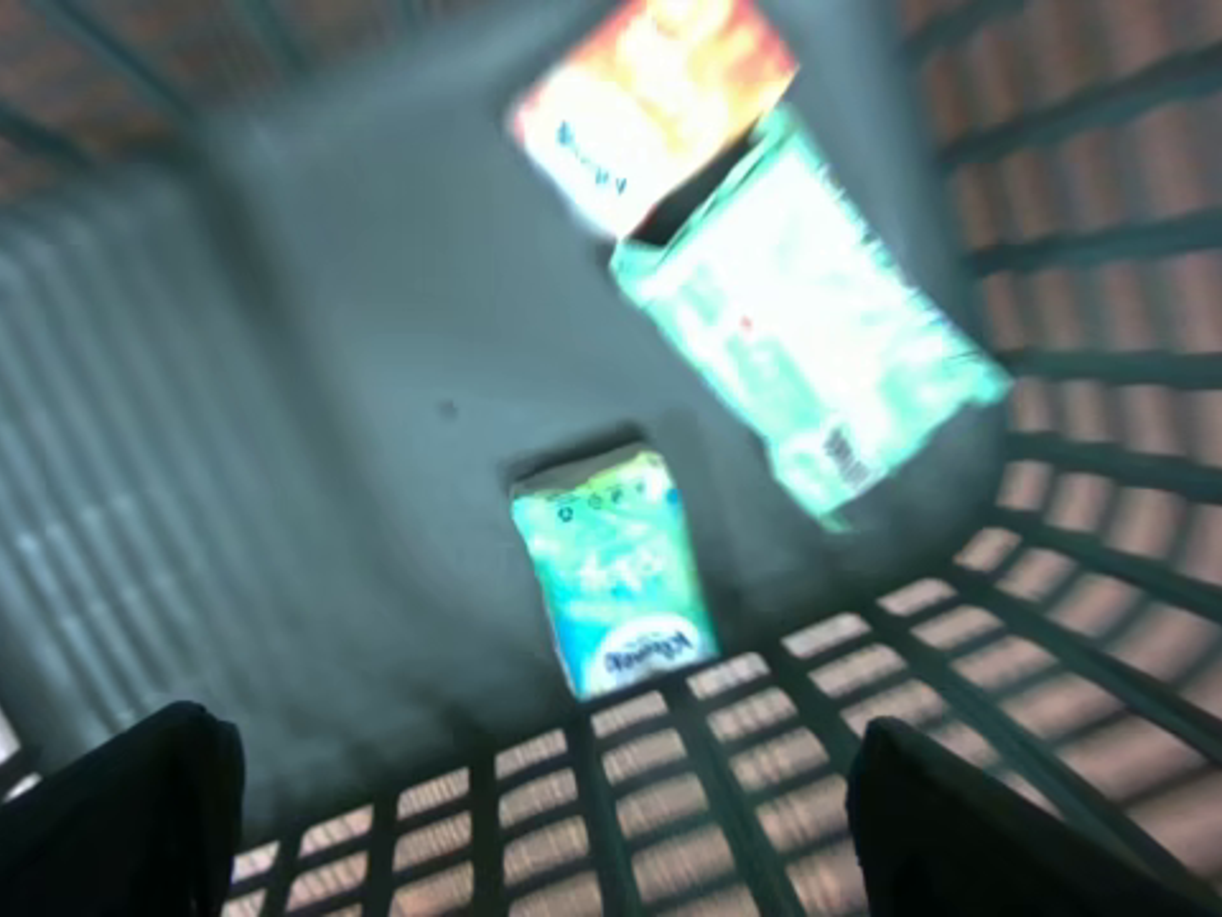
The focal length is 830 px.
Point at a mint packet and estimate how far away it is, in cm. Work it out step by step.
Pixel: (821, 342)
Endpoints: (716, 394), (890, 252)
Size in pixels = sqrt((890 - 716)**2 + (394 - 252)**2) = 225 px
Actual size ~ 6.9 cm
Depth = focal length * actual size / size in pixels = 830 * 6.9 / 225 = 25.5 cm
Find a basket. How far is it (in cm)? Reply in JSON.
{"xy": [1108, 650], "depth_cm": 22.0}
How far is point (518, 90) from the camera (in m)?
0.265
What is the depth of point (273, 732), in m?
0.304
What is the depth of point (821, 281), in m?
0.257
